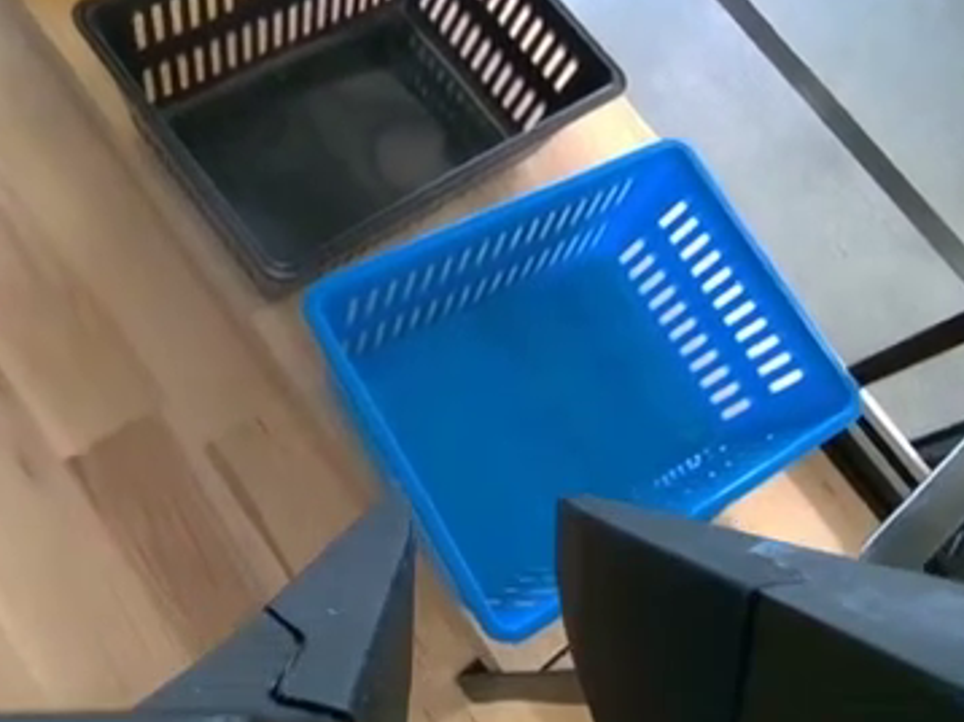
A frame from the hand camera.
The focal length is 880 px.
L/R offset to the blue basket at pixel (577, 381) ... 55 mm right.
fingertips to the blue basket at pixel (577, 381) along approach axis ... 230 mm.
